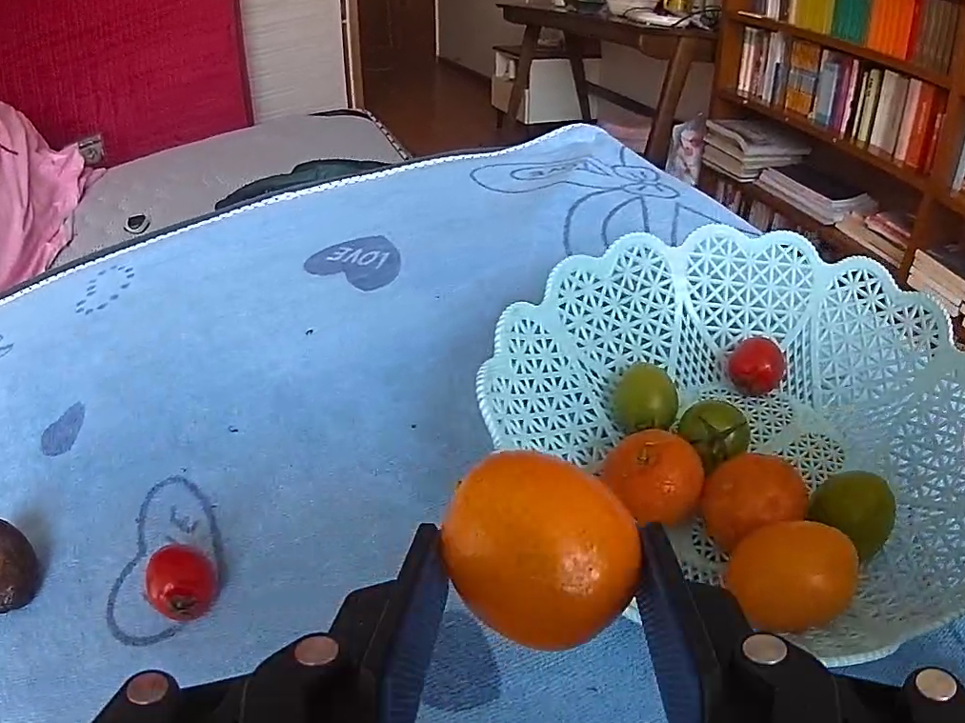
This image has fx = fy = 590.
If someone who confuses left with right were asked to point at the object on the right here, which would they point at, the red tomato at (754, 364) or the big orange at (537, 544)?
the big orange
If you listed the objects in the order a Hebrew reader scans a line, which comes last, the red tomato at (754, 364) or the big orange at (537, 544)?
the big orange
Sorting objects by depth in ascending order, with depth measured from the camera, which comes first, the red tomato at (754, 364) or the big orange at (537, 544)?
the big orange
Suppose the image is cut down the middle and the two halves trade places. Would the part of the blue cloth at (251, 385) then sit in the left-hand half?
no
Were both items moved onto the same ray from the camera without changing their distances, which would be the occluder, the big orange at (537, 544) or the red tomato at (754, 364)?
the big orange
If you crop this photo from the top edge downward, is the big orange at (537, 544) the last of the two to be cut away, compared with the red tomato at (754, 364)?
yes
